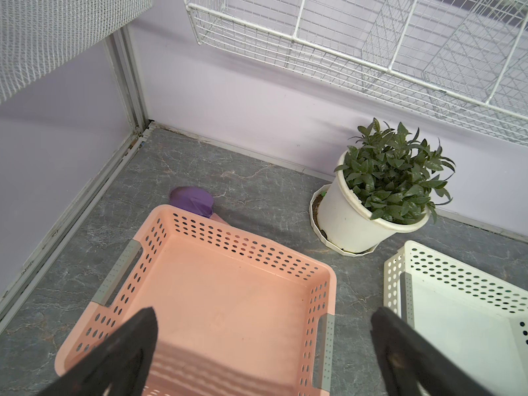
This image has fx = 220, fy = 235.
If the left side of the image is trimmed away right up to the gripper, is the potted plant removed?
No.

After mirroring the image left-to-right, is the potted plant on the right or left side?
Left.

